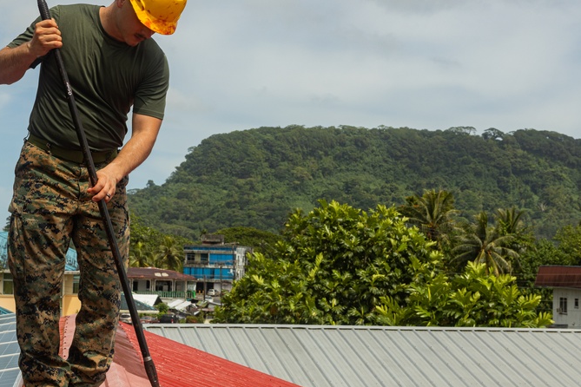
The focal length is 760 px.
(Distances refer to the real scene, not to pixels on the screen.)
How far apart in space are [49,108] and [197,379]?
3255 millimetres

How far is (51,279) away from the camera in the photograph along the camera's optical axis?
316cm

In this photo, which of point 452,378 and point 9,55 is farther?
point 452,378

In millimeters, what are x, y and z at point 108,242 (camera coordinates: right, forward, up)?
(-807, 3308, -217)

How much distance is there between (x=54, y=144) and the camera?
3.20 m

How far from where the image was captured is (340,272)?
22.9 meters

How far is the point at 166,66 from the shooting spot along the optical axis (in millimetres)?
3437

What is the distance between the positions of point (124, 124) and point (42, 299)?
873mm

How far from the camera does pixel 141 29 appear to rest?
3.18 metres

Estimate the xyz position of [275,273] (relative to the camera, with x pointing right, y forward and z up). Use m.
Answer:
(-0.44, 22.40, -2.37)

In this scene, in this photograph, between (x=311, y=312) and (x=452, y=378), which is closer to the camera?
(x=452, y=378)

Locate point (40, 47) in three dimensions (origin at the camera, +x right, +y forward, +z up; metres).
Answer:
(-1.02, 3.04, 0.60)

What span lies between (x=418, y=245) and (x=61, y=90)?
20.6 metres

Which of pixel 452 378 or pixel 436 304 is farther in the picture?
pixel 436 304

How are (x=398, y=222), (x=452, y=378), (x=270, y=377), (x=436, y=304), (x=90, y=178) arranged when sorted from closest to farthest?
(x=90, y=178) → (x=270, y=377) → (x=452, y=378) → (x=436, y=304) → (x=398, y=222)

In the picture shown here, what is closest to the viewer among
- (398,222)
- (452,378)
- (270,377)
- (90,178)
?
(90,178)

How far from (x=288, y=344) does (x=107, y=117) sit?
9624mm

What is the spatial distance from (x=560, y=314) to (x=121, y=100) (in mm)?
48346

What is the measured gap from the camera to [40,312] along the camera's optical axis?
10.3 feet

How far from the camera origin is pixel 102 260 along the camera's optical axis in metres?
3.34

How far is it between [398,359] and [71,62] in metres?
10.0

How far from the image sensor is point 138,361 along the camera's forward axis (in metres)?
5.12

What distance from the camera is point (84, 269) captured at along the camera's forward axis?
3339 mm
